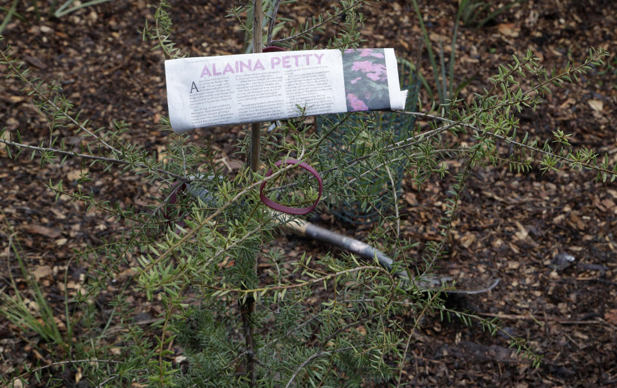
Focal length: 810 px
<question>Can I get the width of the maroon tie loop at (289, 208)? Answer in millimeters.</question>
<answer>68 millimeters</answer>
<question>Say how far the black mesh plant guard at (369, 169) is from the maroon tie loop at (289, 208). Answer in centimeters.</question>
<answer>14.8 centimeters</answer>
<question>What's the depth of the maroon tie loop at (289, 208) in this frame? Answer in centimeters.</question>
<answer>91.0 centimeters</answer>
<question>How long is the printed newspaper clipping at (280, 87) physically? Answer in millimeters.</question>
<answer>262 millimeters</answer>
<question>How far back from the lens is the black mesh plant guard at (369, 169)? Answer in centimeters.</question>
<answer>101.1 centimeters</answer>
